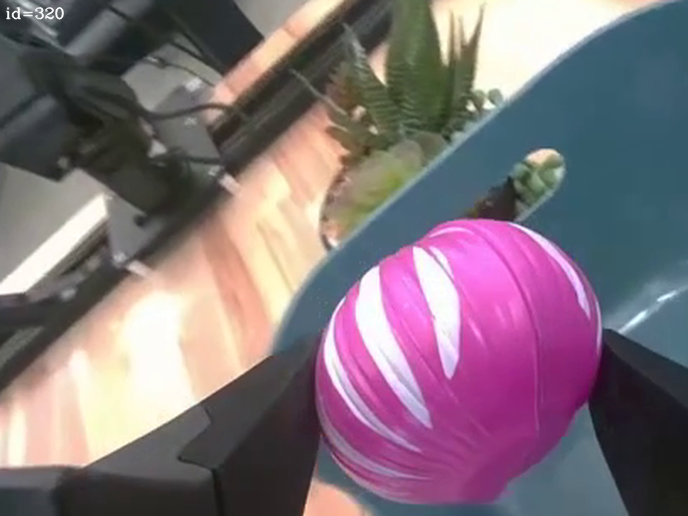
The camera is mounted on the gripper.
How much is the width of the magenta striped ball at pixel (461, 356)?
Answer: 5.1 cm
